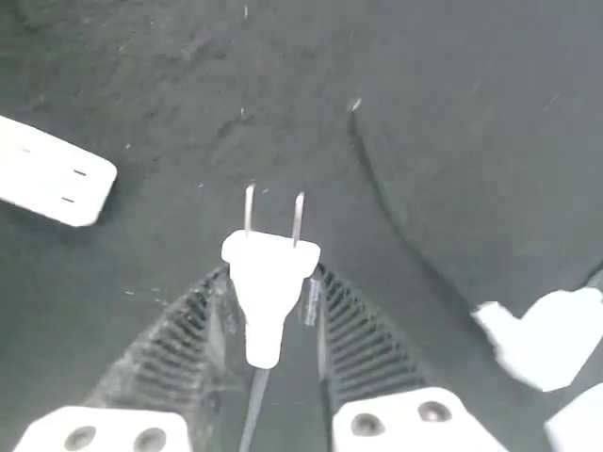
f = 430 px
> what depth is the plug @ (269, 273) at
(Unit: inches)
4.6
> From this vantage point, how far off is point (31, 262)? (Unit: inches)
7.3
> What's the distance from my viewpoint to point (380, 223)? (Unit: inches)
8.8
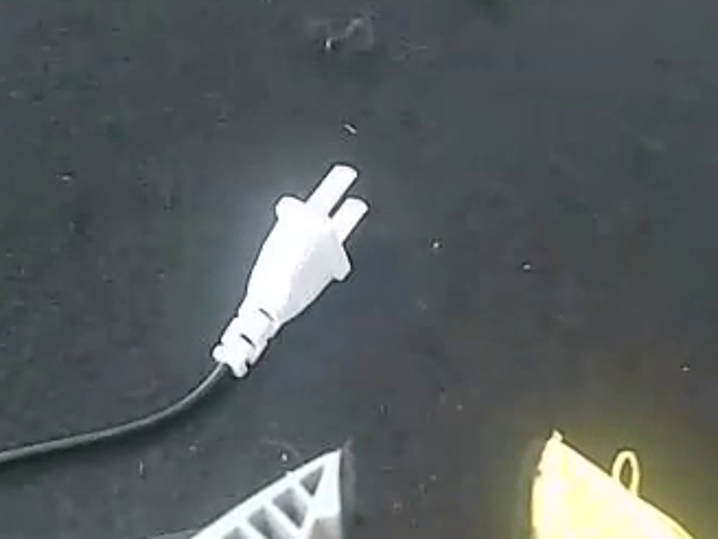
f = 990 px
> what depth is point (139, 408) at
(Unit: inches)
8.7
> From this vantage point, how far off is the loose plug @ (287, 257)? (Unit: inches)
9.0
> What's the distance from my viewpoint to point (395, 474)? (Unit: inches)
8.3
